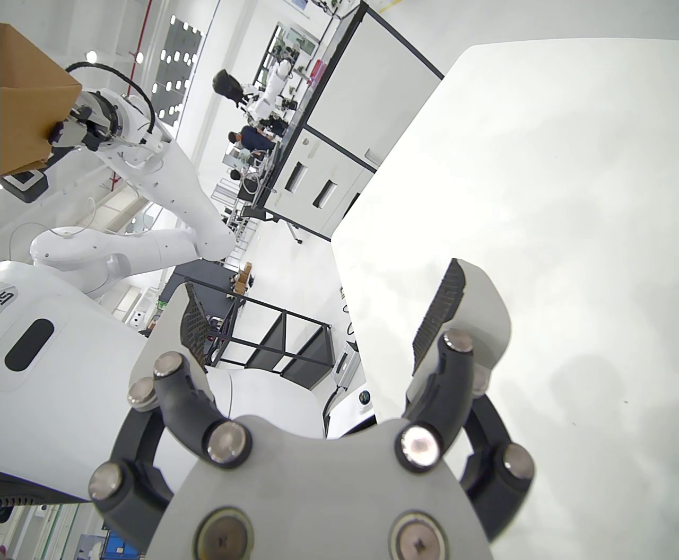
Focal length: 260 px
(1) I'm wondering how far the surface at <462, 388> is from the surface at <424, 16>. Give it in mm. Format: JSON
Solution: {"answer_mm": 4137}
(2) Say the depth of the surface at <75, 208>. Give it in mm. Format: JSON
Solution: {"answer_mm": 4831}
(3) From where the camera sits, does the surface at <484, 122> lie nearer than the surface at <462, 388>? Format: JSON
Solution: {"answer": false}
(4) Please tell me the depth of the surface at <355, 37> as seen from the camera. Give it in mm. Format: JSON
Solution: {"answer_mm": 744}
